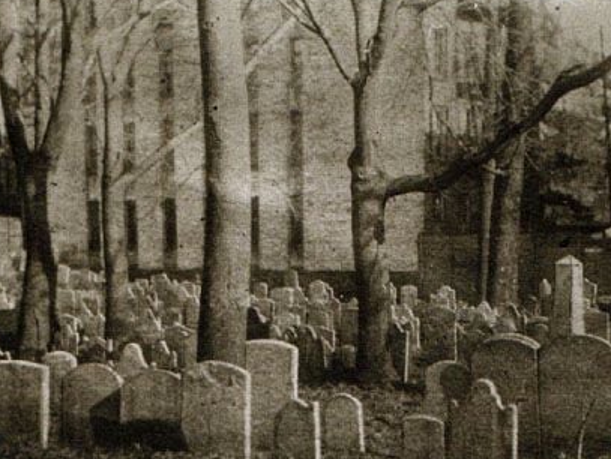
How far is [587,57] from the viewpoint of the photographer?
5.34 m

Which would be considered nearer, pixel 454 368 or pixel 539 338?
pixel 454 368

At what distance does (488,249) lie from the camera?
27.4ft

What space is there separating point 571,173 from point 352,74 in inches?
73.3

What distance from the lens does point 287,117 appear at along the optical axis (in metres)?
6.36

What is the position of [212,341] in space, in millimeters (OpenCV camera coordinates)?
(-501, 607, 5575)

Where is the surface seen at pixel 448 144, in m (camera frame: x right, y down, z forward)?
(1.00, -0.59, 7.00)

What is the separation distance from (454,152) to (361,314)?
133 centimetres

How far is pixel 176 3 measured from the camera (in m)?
7.11

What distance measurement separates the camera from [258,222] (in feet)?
20.1

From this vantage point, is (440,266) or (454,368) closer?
(454,368)

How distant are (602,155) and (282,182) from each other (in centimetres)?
250

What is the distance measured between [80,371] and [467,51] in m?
3.43

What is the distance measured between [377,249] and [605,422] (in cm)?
209

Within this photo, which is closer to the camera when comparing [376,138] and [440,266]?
[376,138]

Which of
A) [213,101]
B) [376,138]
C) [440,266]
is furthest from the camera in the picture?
[440,266]

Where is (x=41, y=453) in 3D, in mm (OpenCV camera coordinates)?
(-1341, 1144, 5330)

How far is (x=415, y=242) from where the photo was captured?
7.67 metres

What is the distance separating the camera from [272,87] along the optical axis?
21.0 ft

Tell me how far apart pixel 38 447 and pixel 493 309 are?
3991 millimetres

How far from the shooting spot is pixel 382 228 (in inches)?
266

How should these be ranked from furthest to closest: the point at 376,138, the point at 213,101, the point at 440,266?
the point at 440,266 → the point at 376,138 → the point at 213,101

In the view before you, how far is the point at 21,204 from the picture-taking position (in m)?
6.48
